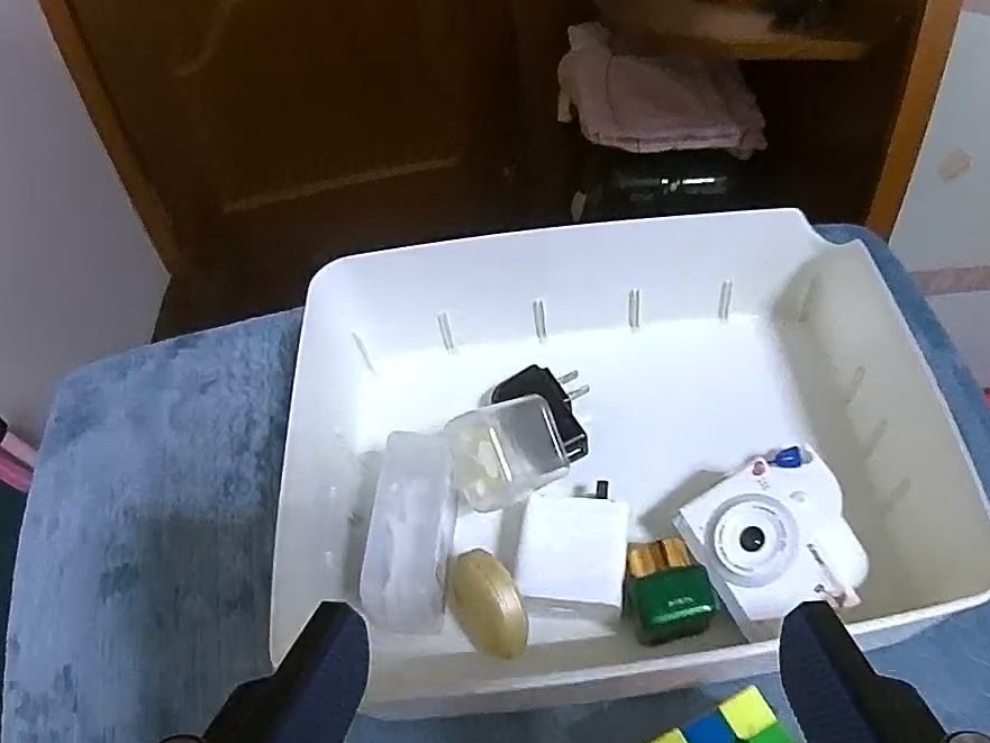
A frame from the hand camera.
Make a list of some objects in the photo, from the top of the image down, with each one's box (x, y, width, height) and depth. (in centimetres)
black power plug: [490, 364, 99, 98], 37.9 cm
clear plastic container: [444, 396, 125, 117], 35.0 cm
clear plastic container: [361, 432, 95, 202], 30.7 cm
white instant camera: [673, 446, 196, 196], 31.2 cm
white power adapter: [512, 483, 118, 140], 32.2 cm
green battery pack: [625, 537, 93, 109], 30.0 cm
brown oval object: [447, 549, 82, 110], 29.8 cm

